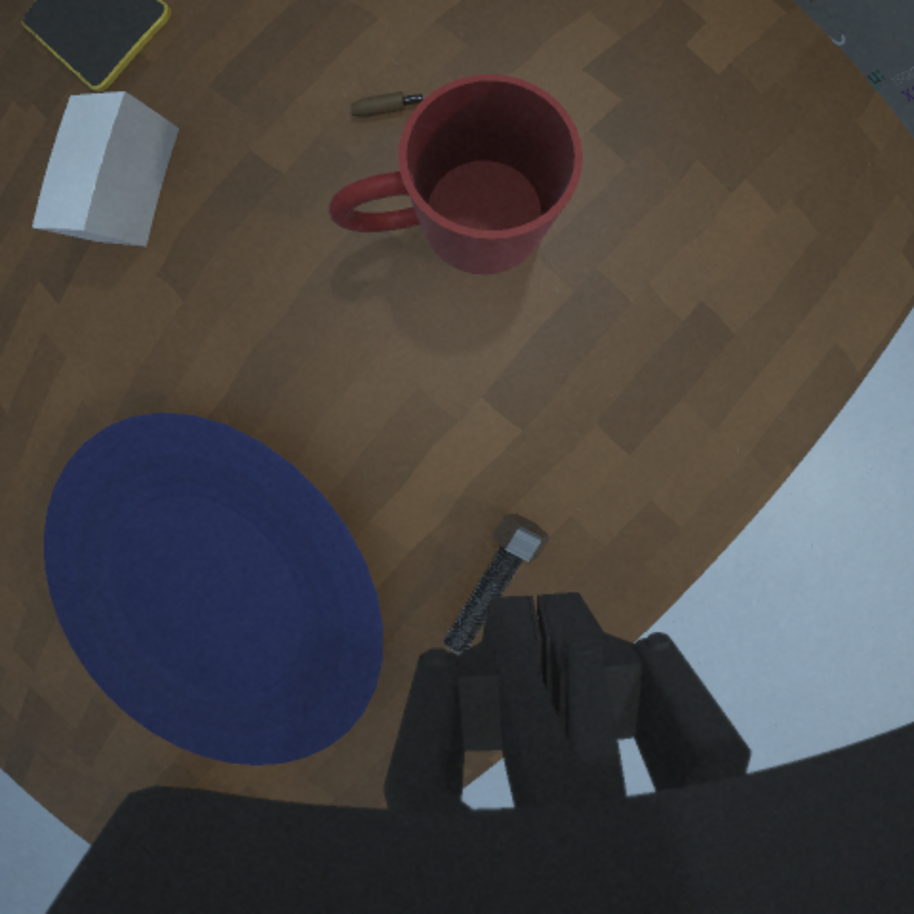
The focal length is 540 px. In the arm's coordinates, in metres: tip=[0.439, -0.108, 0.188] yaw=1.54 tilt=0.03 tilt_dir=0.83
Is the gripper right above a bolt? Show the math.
Bolt: at (515, 549)
Where the gripper would land: (499, 472)
Error right in the picture: about 0.005 m
Error up in the picture: about -0.036 m
Picture right, in the arm's axes = (cos(yaw), sin(yaw)) = (cos(1.54), sin(1.54)) = (0.031, 1.000)
Picture up, in the arm's axes = (-sin(yaw), cos(yaw)) = (-1.000, 0.031)
Move = error right * picture right + error up * picture up = 0.005 * (0.031, 1.000) + (-0.036) * (-1.000, 0.031) = (0.036, 0.004) m
Goal = tip + move = (0.439, -0.108) + (0.036, 0.004) = (0.475, -0.104) m
Distance to move = sqrt(0.036^2 + 0.004^2) = 0.036 m
Lined up (within 0.02 m)? 0.036 >= 0.02, so no
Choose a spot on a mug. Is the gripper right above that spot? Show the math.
Mug: at (476, 174)
Where the gripper would land: (499, 472)
Error right in the picture: about -0.005 m
Error up in the picture: about 0.164 m
Picture right, in the arm's axes = (cos(yaw), sin(yaw)) = (cos(1.54), sin(1.54)) = (0.031, 1.000)
Picture up, in the arm's axes = (-sin(yaw), cos(yaw)) = (-1.000, 0.031)
Move = error right * picture right + error up * picture up = -0.005 * (0.031, 1.000) + 0.164 * (-1.000, 0.031) = (-0.164, 0.000) m
Goal = tip + move = (0.439, -0.108) + (-0.164, 0.000) = (0.275, -0.108) m
Distance to move = sqrt((-0.164)^2 + 0.000^2) = 0.164 m
Lined up (within 0.02 m)? 0.164 >= 0.02, so no
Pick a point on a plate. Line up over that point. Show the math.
Plate: at (212, 591)
Where the gripper would land: (499, 472)
Error right in the picture: about -0.184 m
Error up in the picture: about -0.068 m
Picture right, in the arm's axes = (cos(yaw), sin(yaw)) = (cos(1.54), sin(1.54)) = (0.031, 1.000)
Picture up, in the arm's axes = (-sin(yaw), cos(yaw)) = (-1.000, 0.031)
Move = error right * picture right + error up * picture up = -0.184 * (0.031, 1.000) + (-0.068) * (-1.000, 0.031) = (0.062, -0.186) m
Goal = tip + move = (0.439, -0.108) + (0.062, -0.186) = (0.501, -0.294) m
Distance to move = sqrt(0.062^2 + (-0.186)^2) = 0.196 m
Lined up already (within 0.02 m)? 0.196 >= 0.02, so no
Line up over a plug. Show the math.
Plug: at (383, 103)
Where the gripper would land: (499, 472)
Error right in the picture: about -0.054 m
Error up in the picture: about 0.208 m
Picture right, in the arm's axes = (cos(yaw), sin(yaw)) = (cos(1.54), sin(1.54)) = (0.031, 1.000)
Picture up, in the arm's axes = (-sin(yaw), cos(yaw)) = (-1.000, 0.031)
Move = error right * picture right + error up * picture up = -0.054 * (0.031, 1.000) + 0.208 * (-1.000, 0.031) = (-0.210, -0.048) m
Goal = tip + move = (0.439, -0.108) + (-0.210, -0.048) = (0.229, -0.156) m
Distance to move = sqrt((-0.210)^2 + (-0.048)^2) = 0.215 m
Lined up already (within 0.02 m)? 0.215 >= 0.02, so no
